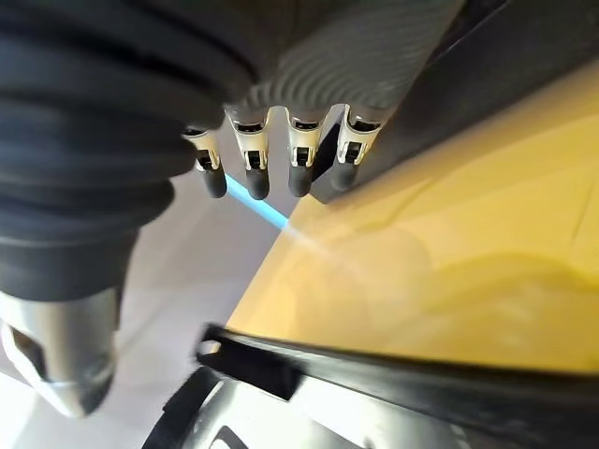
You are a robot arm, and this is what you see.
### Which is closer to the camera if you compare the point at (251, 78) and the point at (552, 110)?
the point at (251, 78)

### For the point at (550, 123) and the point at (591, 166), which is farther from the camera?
The point at (550, 123) is the more distant one.

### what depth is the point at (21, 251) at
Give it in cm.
Roughly 6.6 centimeters.

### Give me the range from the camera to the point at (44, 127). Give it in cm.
The depth is 5.0 centimeters.

